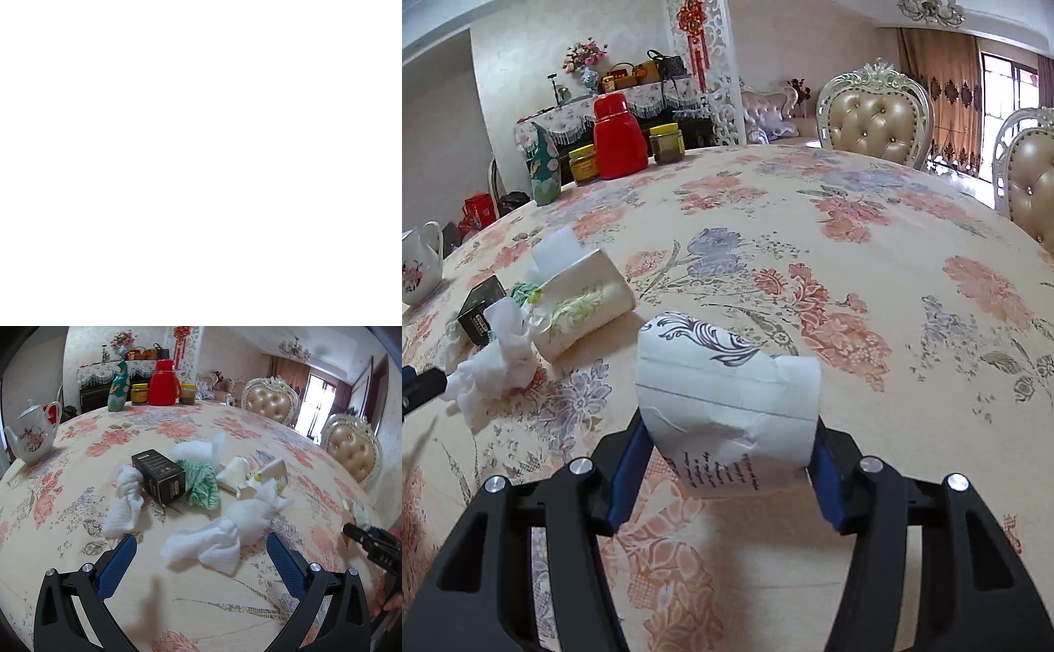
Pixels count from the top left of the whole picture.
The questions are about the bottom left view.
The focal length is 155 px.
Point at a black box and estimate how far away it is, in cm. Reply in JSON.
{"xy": [159, 474], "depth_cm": 17.2}
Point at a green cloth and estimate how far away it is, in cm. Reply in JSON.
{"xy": [201, 483], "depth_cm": 19.5}
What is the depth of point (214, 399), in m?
2.704
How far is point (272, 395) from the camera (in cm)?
103.5
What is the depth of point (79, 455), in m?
0.254
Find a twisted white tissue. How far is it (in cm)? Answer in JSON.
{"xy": [226, 533], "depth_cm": 13.9}
